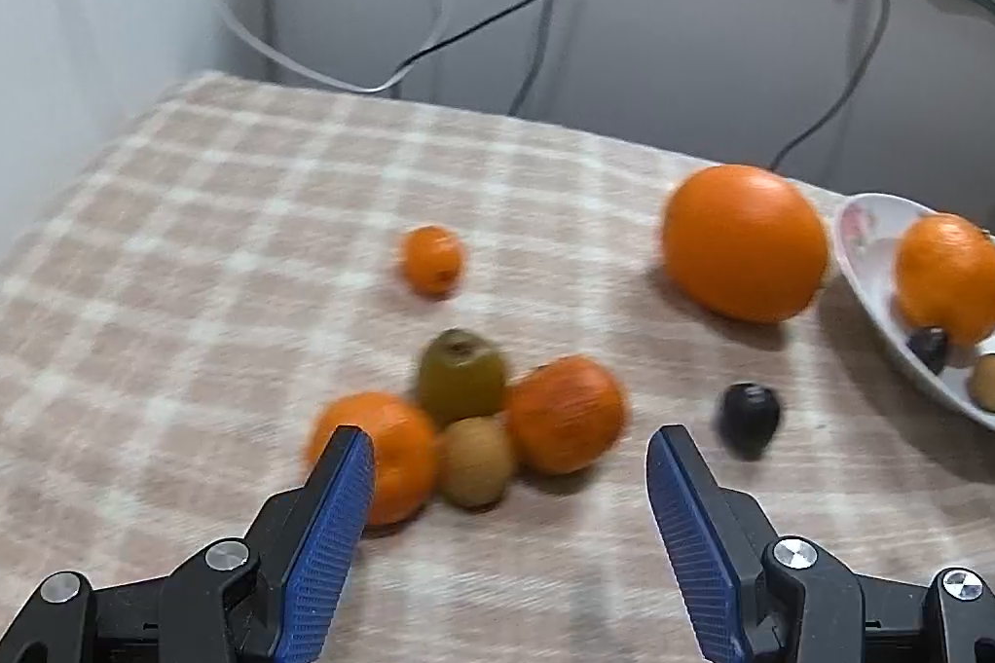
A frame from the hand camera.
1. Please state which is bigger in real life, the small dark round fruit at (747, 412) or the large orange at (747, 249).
The large orange.
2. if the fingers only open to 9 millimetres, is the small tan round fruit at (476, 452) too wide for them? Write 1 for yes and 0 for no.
1
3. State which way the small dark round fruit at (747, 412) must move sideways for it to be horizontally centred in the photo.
Left.
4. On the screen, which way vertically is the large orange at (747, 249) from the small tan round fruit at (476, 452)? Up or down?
Up.
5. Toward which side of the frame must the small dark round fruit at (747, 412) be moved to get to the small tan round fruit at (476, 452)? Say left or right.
Left.
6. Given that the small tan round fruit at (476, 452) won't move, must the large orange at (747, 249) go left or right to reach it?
Left.
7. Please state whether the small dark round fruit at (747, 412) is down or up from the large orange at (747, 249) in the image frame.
Down.
